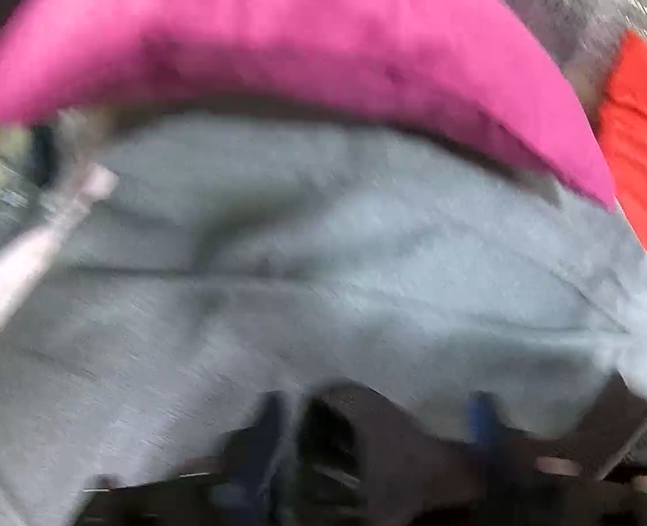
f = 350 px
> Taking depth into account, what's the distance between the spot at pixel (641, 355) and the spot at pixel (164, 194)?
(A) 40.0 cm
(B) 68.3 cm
(A) 40.0 cm
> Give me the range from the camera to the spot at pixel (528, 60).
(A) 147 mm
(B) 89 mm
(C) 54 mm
(A) 147 mm
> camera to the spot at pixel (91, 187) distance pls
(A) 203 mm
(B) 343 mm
(A) 203 mm
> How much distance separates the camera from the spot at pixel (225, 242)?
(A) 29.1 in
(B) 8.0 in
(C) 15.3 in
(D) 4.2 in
(B) 8.0 in
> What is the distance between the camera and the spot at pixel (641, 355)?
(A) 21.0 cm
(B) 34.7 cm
(A) 21.0 cm
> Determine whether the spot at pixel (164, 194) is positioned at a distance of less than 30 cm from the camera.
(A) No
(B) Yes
(B) Yes
